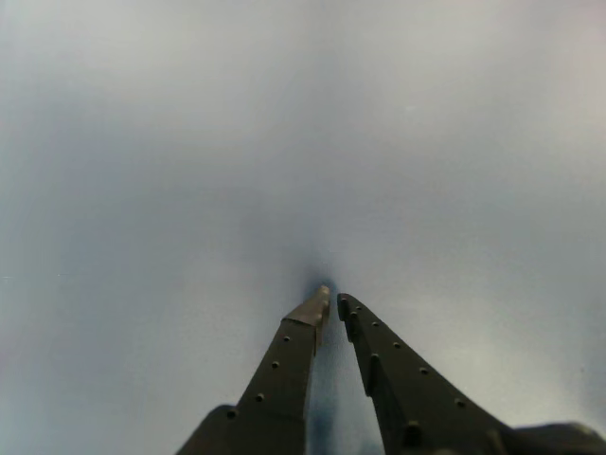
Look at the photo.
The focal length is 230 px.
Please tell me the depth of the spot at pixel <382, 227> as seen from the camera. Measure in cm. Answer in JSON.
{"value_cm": 11.7}
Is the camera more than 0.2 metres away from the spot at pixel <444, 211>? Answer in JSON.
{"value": false}
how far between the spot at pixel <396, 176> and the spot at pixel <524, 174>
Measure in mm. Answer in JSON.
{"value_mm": 64}
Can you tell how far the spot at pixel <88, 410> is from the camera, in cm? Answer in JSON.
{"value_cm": 12.7}
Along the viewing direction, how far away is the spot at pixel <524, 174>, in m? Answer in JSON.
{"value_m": 0.115}
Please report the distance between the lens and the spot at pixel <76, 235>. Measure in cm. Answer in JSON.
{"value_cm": 12.2}
